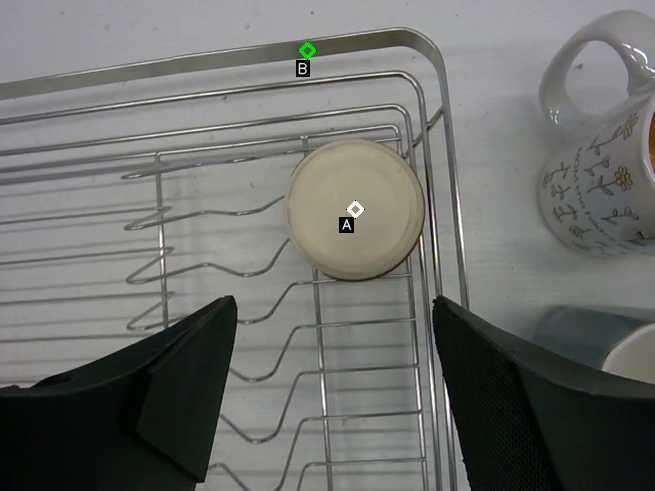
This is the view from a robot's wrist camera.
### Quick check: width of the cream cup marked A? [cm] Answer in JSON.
{"answer_cm": 6}

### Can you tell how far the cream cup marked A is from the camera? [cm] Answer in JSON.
{"answer_cm": 18}

